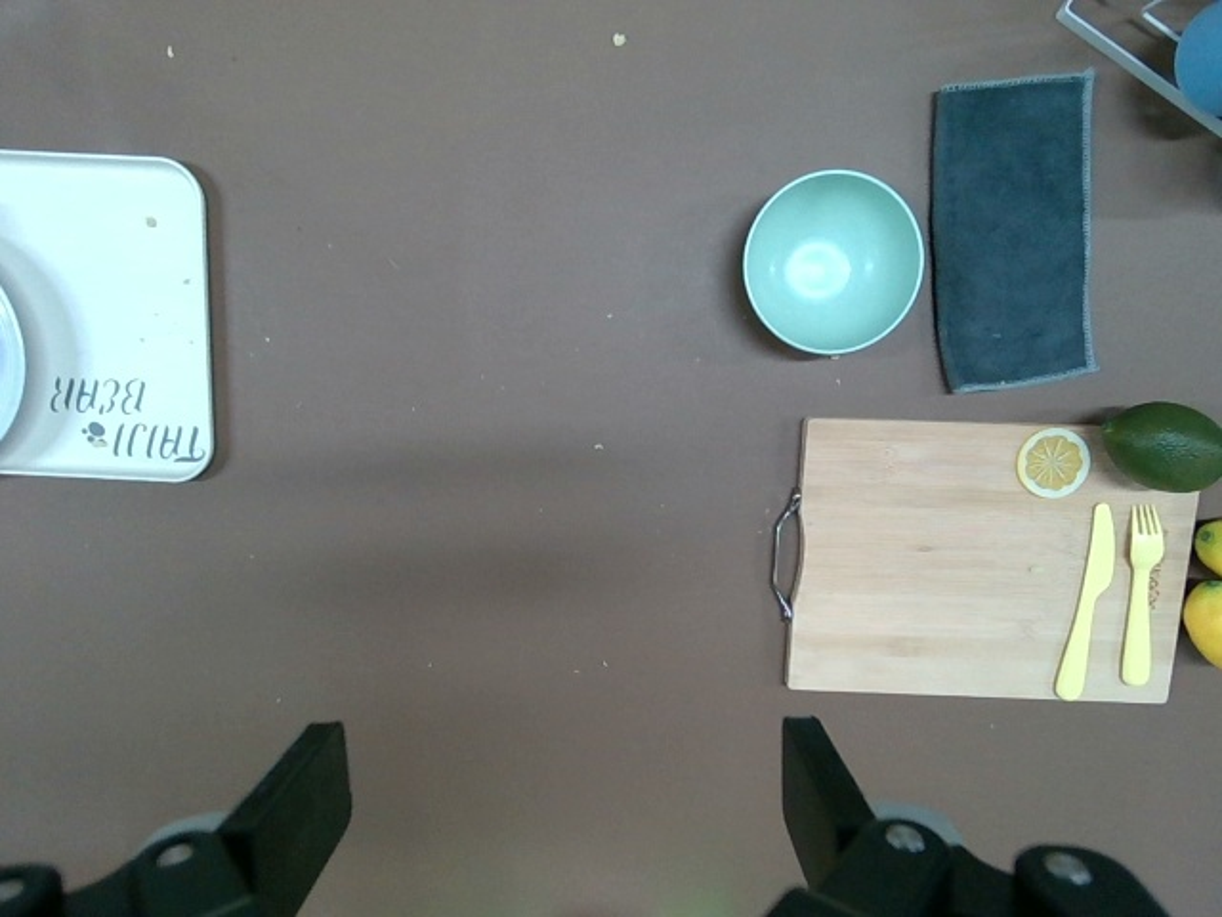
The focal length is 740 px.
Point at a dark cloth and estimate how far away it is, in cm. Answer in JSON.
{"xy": [1012, 230], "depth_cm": 58.0}
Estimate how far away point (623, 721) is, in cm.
65.8
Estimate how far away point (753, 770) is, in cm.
66.2
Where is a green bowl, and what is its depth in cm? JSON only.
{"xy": [835, 260], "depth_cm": 57.8}
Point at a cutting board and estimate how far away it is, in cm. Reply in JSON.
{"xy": [936, 554], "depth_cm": 62.0}
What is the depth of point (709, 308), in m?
0.600
